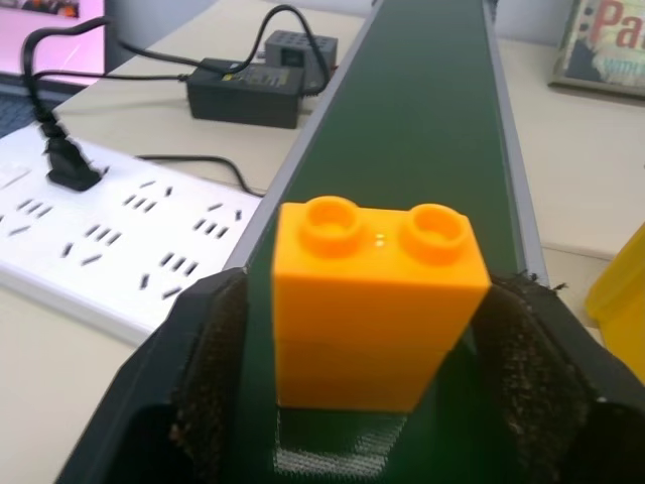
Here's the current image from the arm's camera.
camera depth of the white power strip near [112, 262] (millimetres)	171
the spot at pixel [339, 278] depth (millimetres)	67
the orange-yellow block near [375, 304]/the spot at pixel [492, 236] closer to camera	orange-yellow block near [375, 304]
